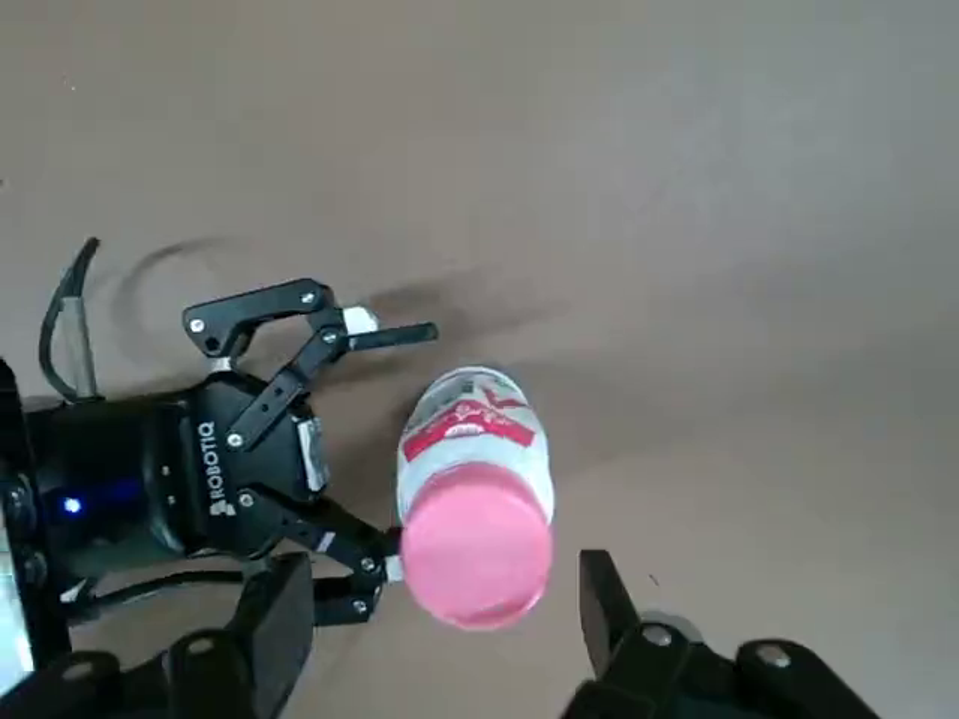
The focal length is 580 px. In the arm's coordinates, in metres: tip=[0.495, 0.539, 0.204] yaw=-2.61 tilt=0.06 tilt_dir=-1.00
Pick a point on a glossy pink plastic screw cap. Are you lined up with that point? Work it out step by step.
Glossy pink plastic screw cap: pixel (480, 547)
Spot straight below the gripper: (449, 565)
Error right in the image ≈ 0.009 m
Error up in the image ≈ 0.009 m
Image right, in the arm's axes = (cos(yaw), sin(yaw)) = (cos(-2.61), sin(-2.61)) = (-0.862, -0.507)
Image up, in the arm's axes = (-sin(yaw), cos(yaw)) = (0.507, -0.862)
Move = error right · image right + error up · image up = 0.009 · (-0.862, -0.507) + 0.009 · (0.507, -0.862) = (-0.003, -0.012) m
New position = tip + move = (0.495, 0.539) + (-0.003, -0.012) = (0.492, 0.527) m
Distance to move = √((-0.003)² + (-0.012)²) = 0.012 m
Lined up (within 0.02 m)? 0.012 < 0.02, so yes
